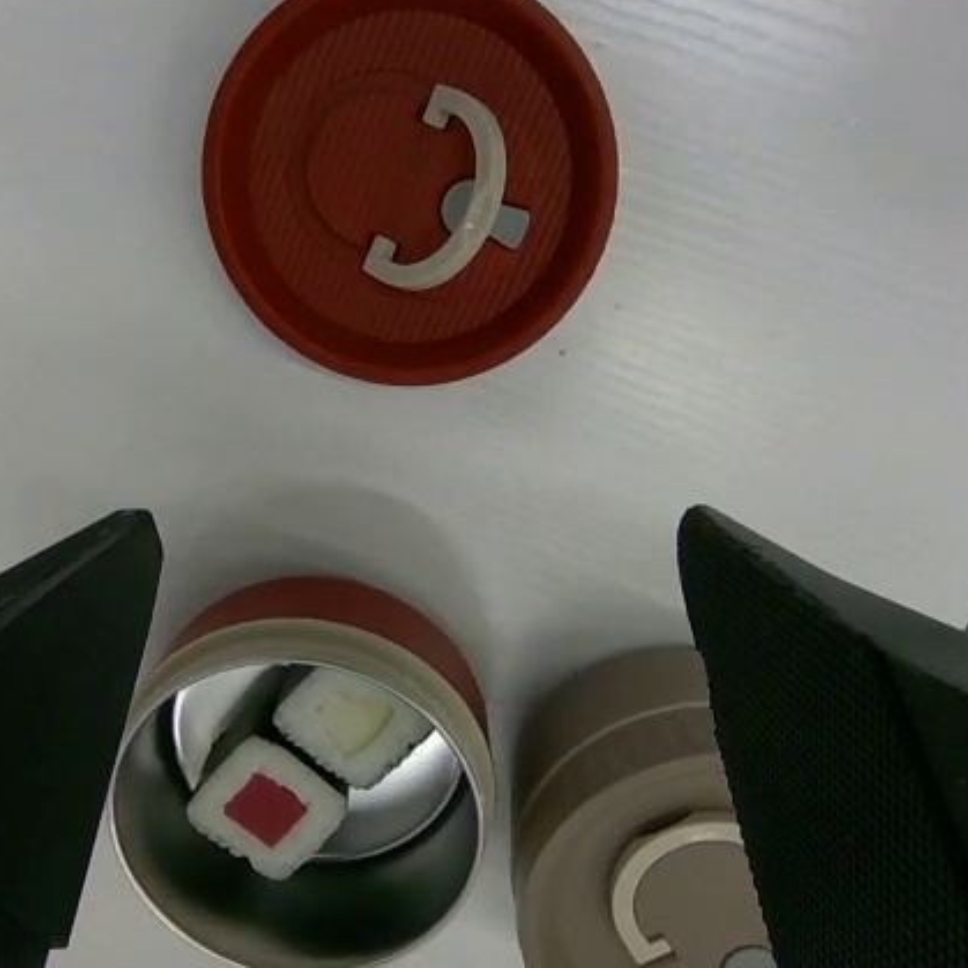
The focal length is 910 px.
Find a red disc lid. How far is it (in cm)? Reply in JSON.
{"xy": [410, 149], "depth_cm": 24.5}
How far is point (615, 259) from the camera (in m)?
0.27
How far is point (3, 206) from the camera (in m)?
0.27
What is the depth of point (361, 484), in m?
0.29
